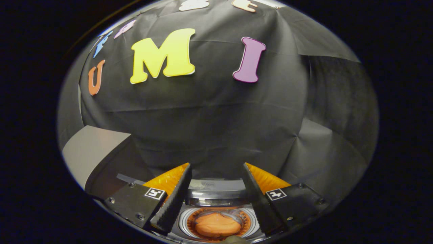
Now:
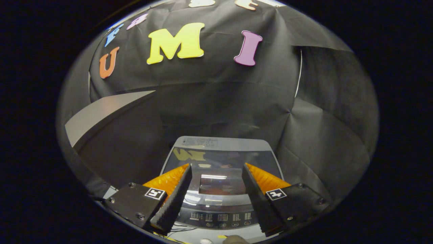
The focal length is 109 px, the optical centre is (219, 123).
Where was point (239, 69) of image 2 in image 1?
[239, 87]
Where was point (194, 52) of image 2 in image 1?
[183, 68]
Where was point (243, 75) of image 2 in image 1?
[244, 95]
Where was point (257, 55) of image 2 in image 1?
[260, 68]
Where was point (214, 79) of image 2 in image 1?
[209, 102]
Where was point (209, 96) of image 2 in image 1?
[204, 121]
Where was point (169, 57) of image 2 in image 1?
[154, 76]
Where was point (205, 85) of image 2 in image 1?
[199, 109]
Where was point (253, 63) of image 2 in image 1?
[255, 79]
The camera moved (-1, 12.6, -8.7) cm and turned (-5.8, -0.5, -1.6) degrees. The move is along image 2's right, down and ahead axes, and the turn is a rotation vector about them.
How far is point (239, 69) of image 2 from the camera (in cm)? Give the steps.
Same point in image 1: (239, 87)
Lens distortion: too large to triangulate
Depth ≈ 59.2 cm
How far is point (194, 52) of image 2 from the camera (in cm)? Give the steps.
Same point in image 1: (183, 68)
Lens distortion: too large to triangulate
Depth ≈ 47.1 cm
